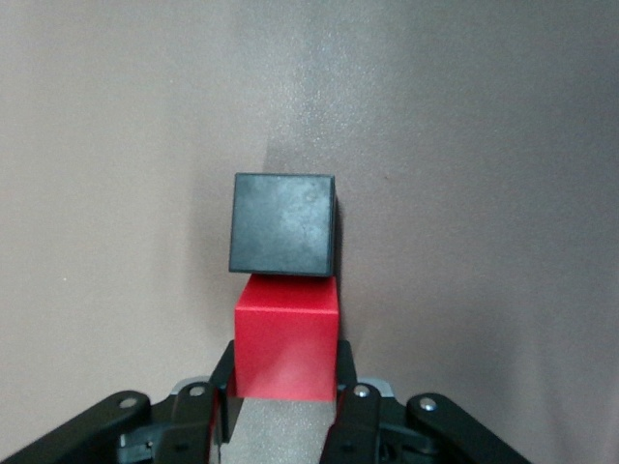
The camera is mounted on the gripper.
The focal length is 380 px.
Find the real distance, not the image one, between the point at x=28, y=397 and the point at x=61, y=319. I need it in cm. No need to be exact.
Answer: approximately 5 cm
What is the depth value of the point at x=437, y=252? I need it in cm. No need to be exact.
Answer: approximately 17 cm
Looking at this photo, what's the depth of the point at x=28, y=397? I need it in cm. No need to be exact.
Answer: approximately 19 cm
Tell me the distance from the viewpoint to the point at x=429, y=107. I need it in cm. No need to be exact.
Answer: approximately 16 cm
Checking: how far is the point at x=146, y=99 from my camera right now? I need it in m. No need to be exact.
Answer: approximately 0.18 m
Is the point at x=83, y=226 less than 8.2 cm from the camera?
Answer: no
